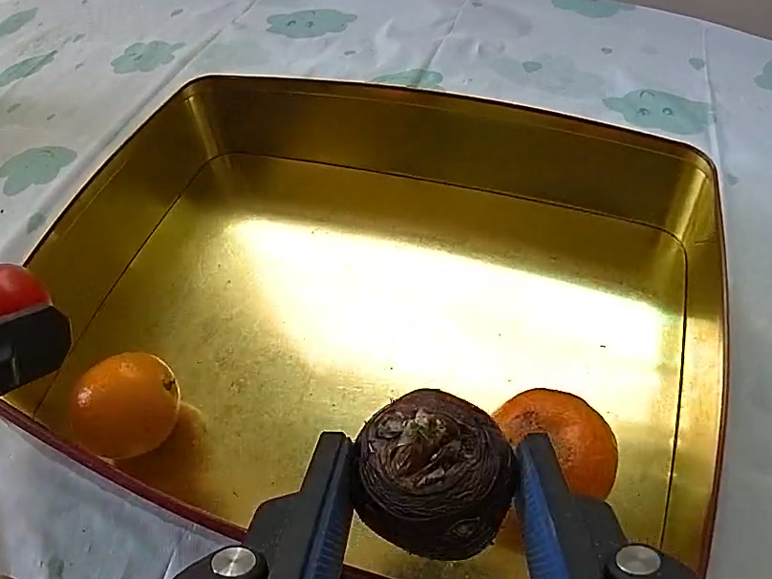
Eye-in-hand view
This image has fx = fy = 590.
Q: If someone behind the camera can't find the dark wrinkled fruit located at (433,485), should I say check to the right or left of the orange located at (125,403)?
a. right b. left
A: a.
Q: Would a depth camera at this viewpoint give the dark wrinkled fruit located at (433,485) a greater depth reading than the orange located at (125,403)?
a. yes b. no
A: b.
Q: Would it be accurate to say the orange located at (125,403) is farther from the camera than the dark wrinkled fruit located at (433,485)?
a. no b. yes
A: b.
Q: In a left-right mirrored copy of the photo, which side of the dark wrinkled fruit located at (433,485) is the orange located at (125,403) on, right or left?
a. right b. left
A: a.
